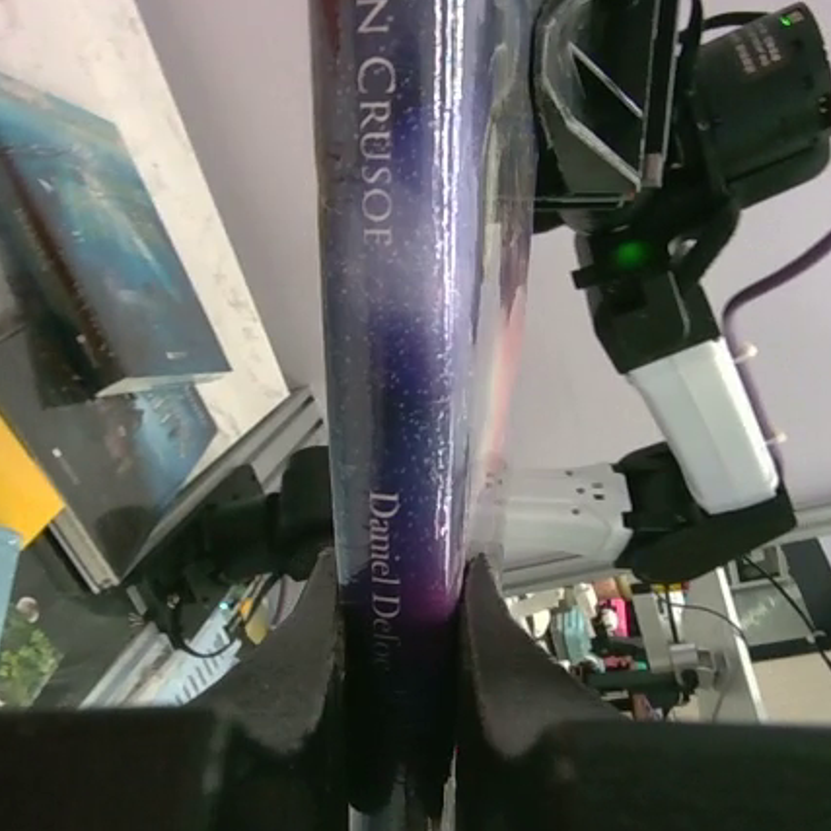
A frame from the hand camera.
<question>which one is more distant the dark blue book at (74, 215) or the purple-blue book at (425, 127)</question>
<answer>The dark blue book.</answer>
